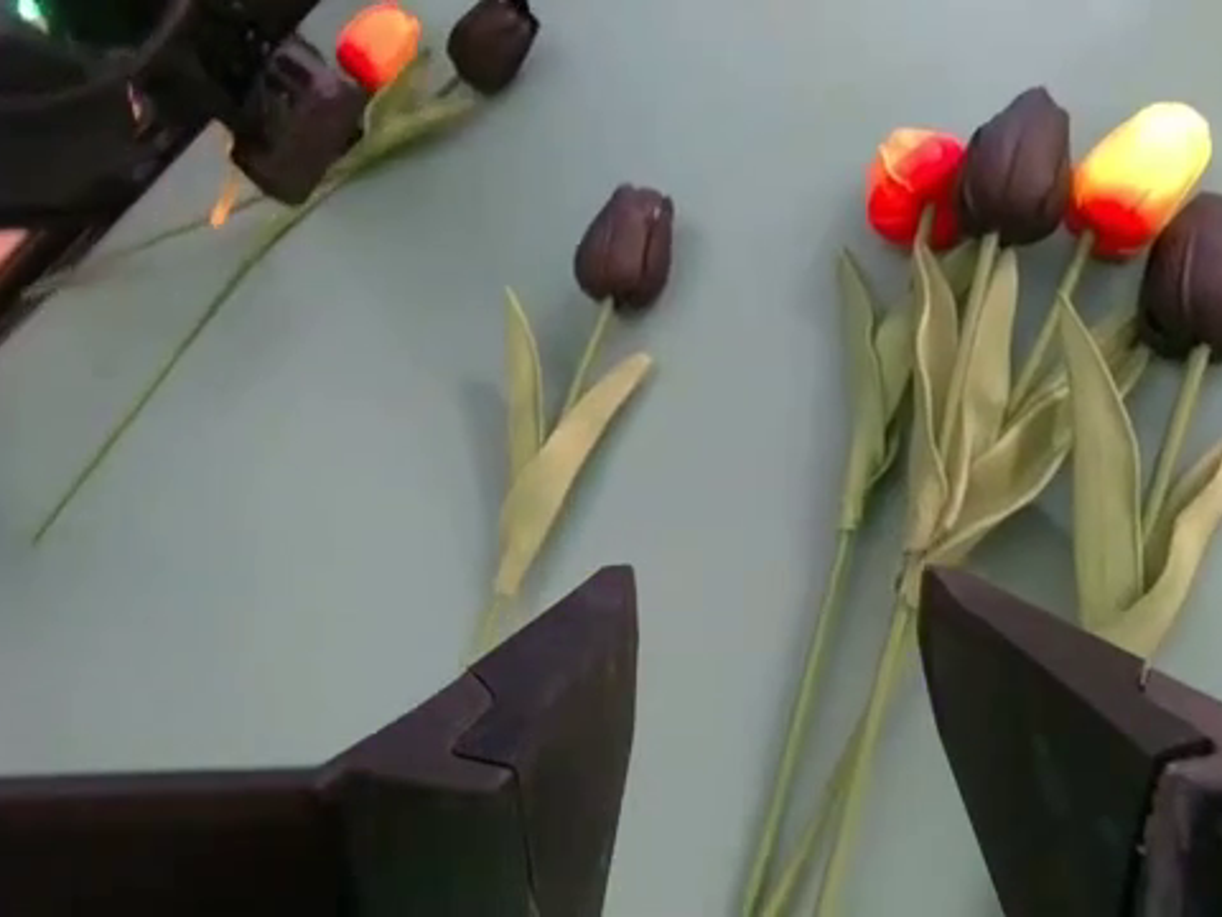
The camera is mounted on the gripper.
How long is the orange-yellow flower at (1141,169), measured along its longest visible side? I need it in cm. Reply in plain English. Based on the photo, the length of the orange-yellow flower at (1141,169) is estimated at 4.4 centimeters.
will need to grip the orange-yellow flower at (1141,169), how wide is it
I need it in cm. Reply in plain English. The physical width of the orange-yellow flower at (1141,169) comes out to 2.8 centimeters.
